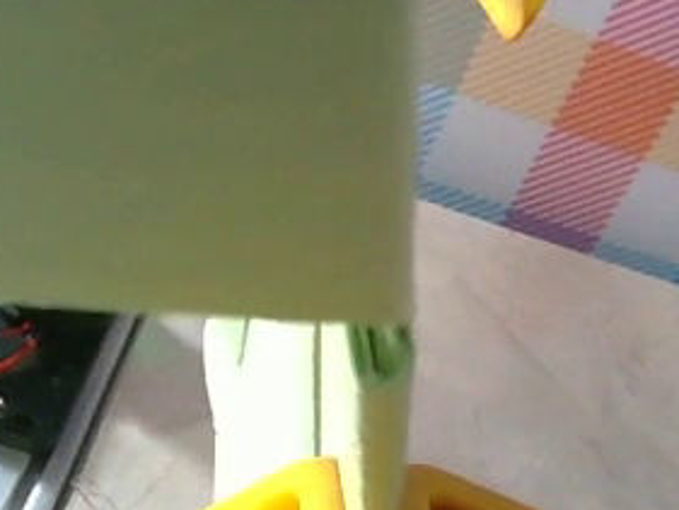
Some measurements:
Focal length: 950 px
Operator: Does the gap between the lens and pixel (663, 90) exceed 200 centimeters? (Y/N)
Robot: N
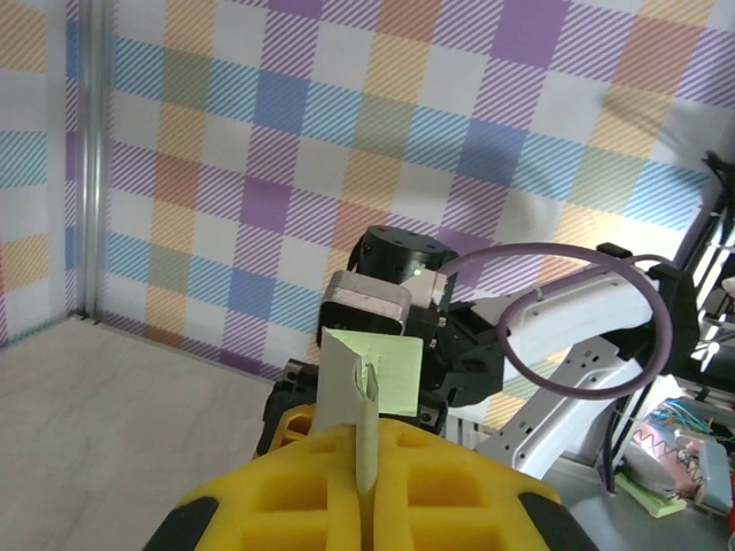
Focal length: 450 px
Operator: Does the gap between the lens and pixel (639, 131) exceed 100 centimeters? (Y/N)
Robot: N
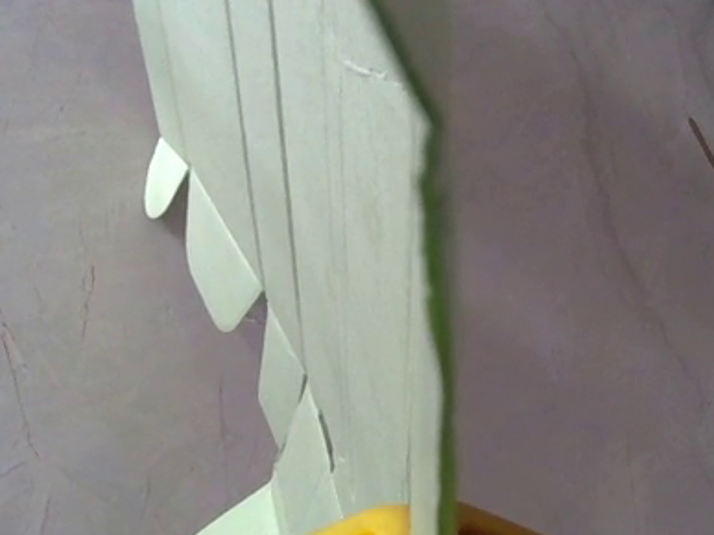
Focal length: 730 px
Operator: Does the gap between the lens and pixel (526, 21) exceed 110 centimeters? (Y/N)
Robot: N
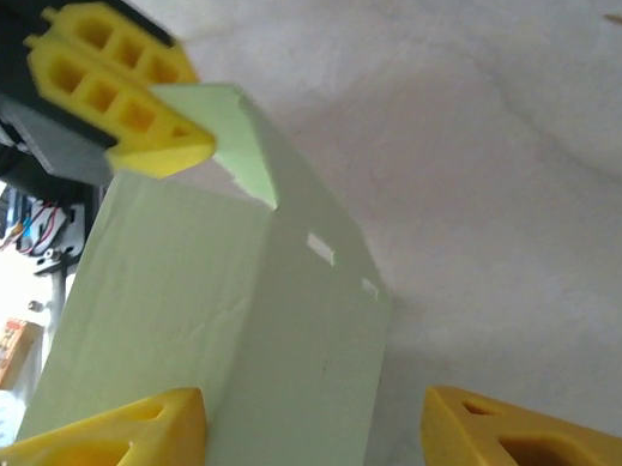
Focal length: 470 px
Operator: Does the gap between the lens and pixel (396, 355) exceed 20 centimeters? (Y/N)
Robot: Y
